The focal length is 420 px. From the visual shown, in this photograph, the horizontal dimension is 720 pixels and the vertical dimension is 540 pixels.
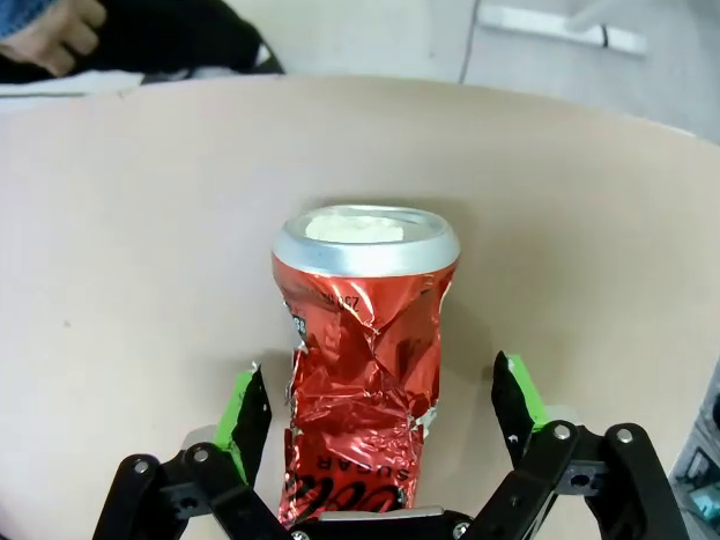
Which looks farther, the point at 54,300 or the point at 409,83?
the point at 54,300

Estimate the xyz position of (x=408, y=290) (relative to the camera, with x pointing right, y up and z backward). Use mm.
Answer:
(11, -5, -99)

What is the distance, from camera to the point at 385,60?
82.4cm

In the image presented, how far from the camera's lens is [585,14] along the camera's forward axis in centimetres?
79.5

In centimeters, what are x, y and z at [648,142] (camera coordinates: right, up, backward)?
(10.6, 4.7, -12.4)

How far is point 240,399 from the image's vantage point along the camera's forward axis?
0.390ft

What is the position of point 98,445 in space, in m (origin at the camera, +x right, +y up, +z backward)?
(-0.133, -0.089, -0.172)

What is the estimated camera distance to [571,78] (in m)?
0.841

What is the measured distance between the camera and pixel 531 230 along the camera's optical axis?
135 mm

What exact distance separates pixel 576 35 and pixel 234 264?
104.5 cm

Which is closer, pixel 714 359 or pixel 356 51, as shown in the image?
pixel 714 359

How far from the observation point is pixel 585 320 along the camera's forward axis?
0.143 meters

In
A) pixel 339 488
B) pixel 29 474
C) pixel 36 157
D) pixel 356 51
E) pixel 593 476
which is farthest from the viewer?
pixel 356 51

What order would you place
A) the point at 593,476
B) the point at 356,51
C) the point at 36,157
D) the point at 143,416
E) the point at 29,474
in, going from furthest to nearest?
the point at 356,51
the point at 29,474
the point at 143,416
the point at 36,157
the point at 593,476

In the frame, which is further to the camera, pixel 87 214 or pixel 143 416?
pixel 143 416

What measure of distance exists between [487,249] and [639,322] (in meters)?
0.074

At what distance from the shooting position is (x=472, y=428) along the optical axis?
15.6 cm

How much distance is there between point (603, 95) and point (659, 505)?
3.489 ft

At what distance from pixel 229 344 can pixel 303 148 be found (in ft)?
0.250

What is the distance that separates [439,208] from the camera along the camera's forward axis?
0.442 ft

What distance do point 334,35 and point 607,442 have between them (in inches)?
35.96

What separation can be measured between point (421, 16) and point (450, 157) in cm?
84.2

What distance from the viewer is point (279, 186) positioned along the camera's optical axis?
13.5cm
